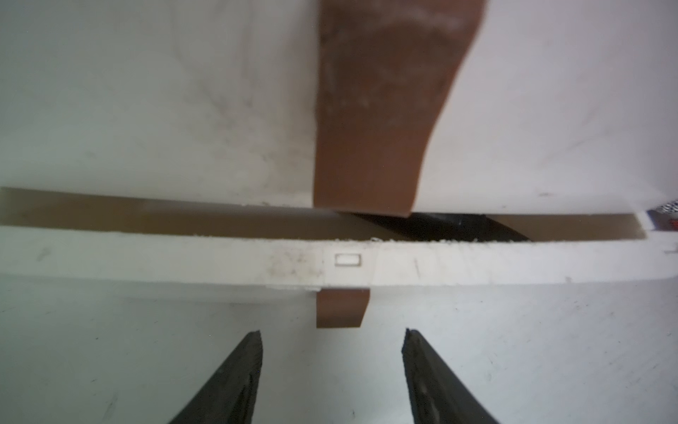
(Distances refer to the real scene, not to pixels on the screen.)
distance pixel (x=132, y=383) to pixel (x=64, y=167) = 0.11 m
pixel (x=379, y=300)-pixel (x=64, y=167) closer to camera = pixel (x=64, y=167)
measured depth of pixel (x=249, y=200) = 0.08 m
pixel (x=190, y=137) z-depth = 0.06 m
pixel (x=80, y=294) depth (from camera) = 0.13 m
